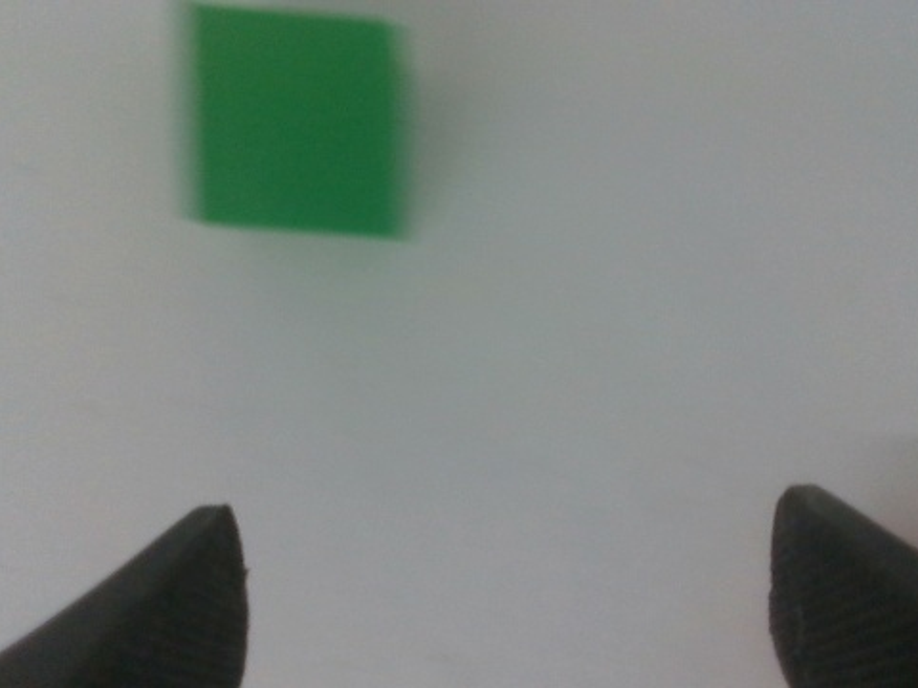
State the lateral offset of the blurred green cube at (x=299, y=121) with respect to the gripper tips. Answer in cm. 5 centimetres to the left
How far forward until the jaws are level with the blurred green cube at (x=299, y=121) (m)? About 0.11 metres
